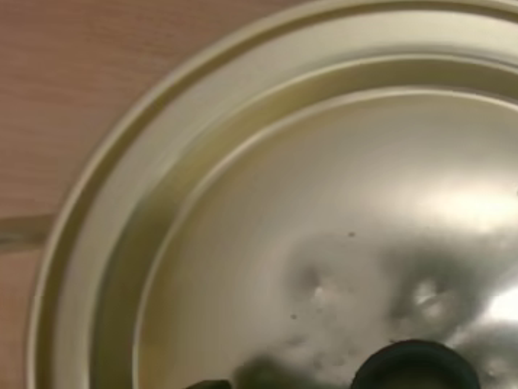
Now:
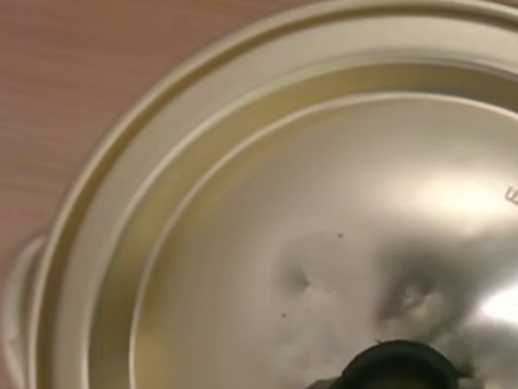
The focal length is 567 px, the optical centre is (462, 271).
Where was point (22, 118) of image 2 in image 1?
out of view
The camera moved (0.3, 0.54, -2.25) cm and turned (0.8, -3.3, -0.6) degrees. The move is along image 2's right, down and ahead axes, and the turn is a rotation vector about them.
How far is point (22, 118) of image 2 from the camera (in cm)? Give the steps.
Match in image 1: out of view, so can't triangulate
Depth by eye ≈ 21.9 cm
